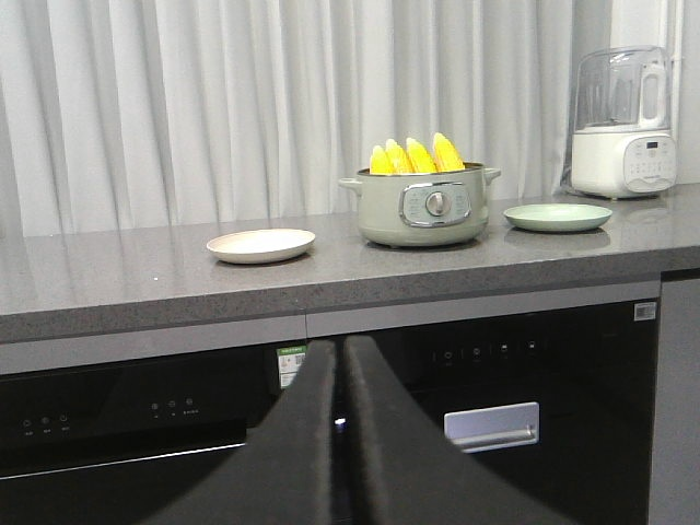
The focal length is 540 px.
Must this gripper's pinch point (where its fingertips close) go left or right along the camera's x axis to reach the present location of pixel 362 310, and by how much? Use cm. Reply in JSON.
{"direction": "right", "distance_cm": 3.7}

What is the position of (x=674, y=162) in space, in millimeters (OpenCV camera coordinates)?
(799, -182, 1305)

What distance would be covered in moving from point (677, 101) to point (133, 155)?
4.710 ft

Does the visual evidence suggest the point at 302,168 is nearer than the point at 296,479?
No

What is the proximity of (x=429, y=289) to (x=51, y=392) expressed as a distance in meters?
0.557

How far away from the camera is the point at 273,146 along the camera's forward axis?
4.502 ft

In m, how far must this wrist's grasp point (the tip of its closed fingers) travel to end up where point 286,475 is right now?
0.052

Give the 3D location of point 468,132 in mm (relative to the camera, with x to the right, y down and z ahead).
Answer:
(343, -278, 1427)

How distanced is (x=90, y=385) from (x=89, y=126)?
2.438 feet

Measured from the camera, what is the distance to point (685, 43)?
4.792 feet

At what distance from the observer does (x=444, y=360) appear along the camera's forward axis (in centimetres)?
85.7

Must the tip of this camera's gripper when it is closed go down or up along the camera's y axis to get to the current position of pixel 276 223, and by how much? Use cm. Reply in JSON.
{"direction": "up", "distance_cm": 6.7}

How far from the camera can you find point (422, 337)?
33.22 inches

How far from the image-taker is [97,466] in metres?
0.785

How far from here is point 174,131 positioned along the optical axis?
1318 mm

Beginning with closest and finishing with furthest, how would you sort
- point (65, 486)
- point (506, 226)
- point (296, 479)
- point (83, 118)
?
point (296, 479), point (65, 486), point (506, 226), point (83, 118)

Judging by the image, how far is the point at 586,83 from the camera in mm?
1389

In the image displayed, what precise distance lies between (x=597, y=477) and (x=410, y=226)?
54.0 centimetres

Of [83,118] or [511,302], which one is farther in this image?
[83,118]

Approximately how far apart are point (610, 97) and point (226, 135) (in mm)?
956

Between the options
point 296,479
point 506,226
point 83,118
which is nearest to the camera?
point 296,479

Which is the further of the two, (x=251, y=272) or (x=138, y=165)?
(x=138, y=165)

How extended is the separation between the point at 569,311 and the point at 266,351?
482mm

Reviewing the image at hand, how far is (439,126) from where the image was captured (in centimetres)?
139.7

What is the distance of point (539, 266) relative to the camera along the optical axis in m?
0.832

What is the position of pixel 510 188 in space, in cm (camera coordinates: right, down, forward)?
(46.8, -13.7, 148.0)

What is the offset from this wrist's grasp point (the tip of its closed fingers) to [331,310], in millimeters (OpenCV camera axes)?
(-9, 75, 686)
